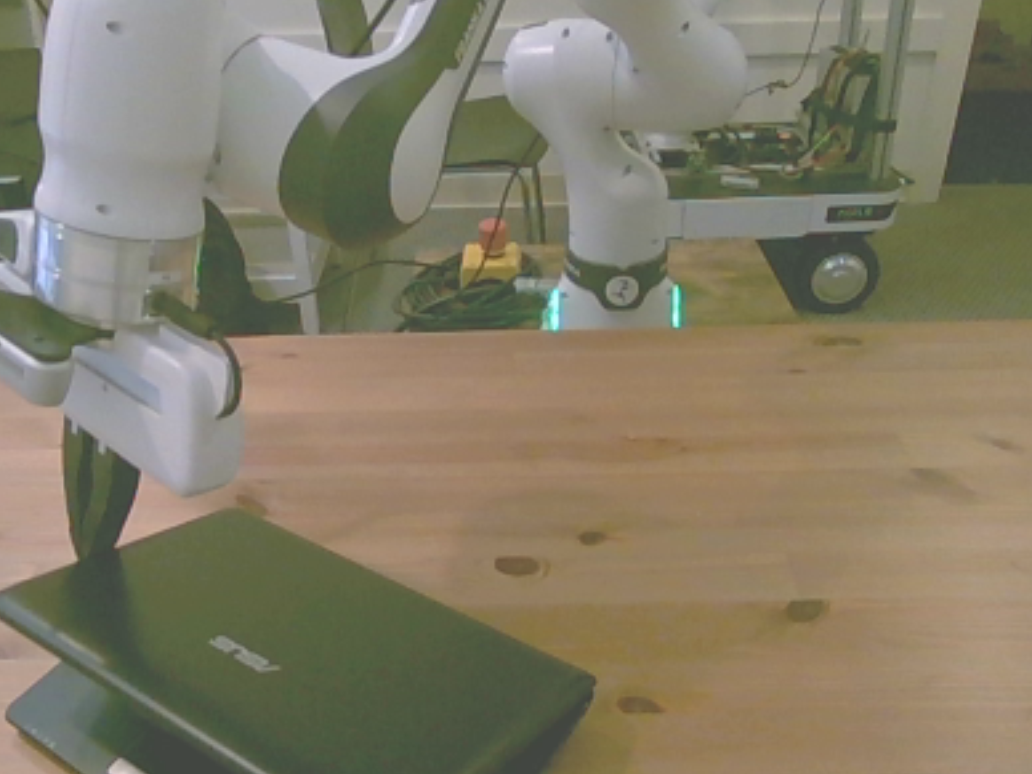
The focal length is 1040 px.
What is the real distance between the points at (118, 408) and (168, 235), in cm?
10.0
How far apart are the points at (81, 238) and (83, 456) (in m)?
0.148
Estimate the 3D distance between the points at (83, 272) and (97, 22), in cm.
12.0
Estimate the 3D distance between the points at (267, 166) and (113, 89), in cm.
9.1
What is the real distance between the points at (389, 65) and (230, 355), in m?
0.177
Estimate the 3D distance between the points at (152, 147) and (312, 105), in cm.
8.6
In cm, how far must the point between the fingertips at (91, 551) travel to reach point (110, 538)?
1.8
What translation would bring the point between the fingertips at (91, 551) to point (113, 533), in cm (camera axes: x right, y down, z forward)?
1.6, -1.3, -0.9
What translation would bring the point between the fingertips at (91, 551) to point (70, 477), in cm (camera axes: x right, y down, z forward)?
-0.5, -4.7, -2.2
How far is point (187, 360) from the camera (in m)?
0.528
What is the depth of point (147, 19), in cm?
48.3
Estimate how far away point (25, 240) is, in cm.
54.9
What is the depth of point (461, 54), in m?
0.585
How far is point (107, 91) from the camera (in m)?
0.490
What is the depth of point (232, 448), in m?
0.554
